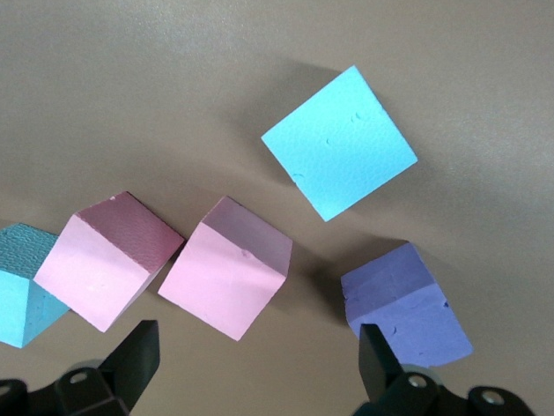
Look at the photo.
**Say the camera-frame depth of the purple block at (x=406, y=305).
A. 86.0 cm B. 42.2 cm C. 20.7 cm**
C.

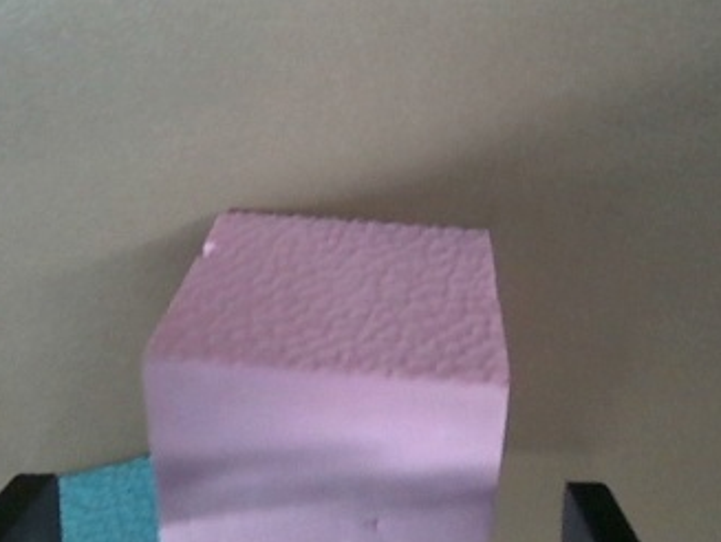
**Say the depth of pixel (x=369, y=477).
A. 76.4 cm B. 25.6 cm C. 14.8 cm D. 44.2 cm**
C.

